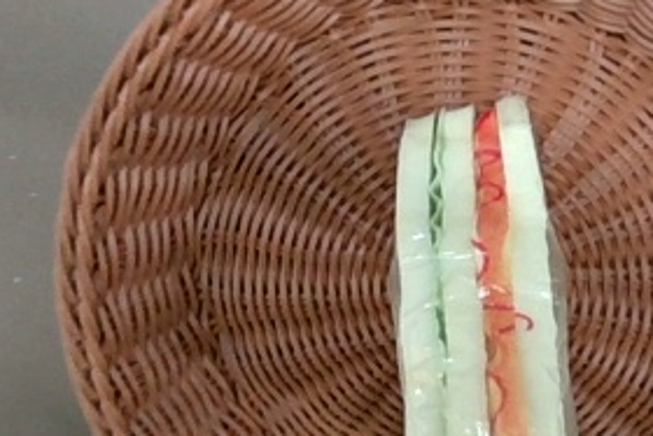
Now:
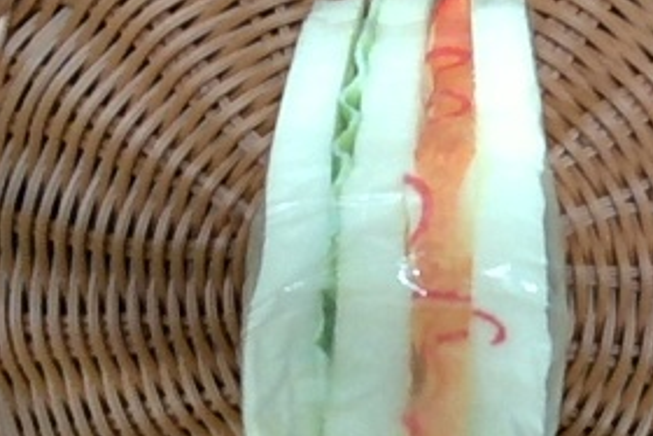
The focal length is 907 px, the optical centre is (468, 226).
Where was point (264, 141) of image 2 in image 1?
[386, 195]
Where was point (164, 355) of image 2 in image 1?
[326, 318]
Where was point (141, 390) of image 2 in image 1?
[312, 339]
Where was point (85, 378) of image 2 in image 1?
[278, 331]
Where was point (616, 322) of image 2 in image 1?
[601, 302]
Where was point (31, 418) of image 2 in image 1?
[245, 354]
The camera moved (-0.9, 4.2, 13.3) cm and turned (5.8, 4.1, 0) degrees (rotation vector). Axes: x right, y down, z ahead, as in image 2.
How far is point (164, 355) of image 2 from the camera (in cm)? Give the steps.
Match in image 1: (326, 318)
Lens distortion: small
Corrected for the turn = (326, 318) rotated by (-5.8, -4.1, 0) degrees = (256, 414)
Parallax in x = 256 − 164 = 92 px
Pixels from centre = 256 − 468 = -212 px
Depth = (focal length × move right − pixels from centre × move ahead) ÷ parallax = (907 × (-0.9) − (-212) × 13.3) ÷ 92 = (-816.3 − (-2819.6)) ÷ 92 = 2003.3 ÷ 92 = 21.8 cm
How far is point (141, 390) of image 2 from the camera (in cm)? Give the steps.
Match in image 1: (312, 339)
Lens distortion: small
Corrected for the turn = (312, 339) rotated by (-5.8, -4.1, 0) degrees = (241, 436)
Parallax in x = 241 − 141 = 100 px
Pixels from centre = 241 − 468 = -227 px
Depth = (focal length × move right − pixels from centre × move ahead) ÷ parallax = (907 × (-0.9) − (-227) × 13.3) ÷ 100 = (-816.3 − (-3019.1)) ÷ 100 = 2202.8 ÷ 100 = 22.0 cm
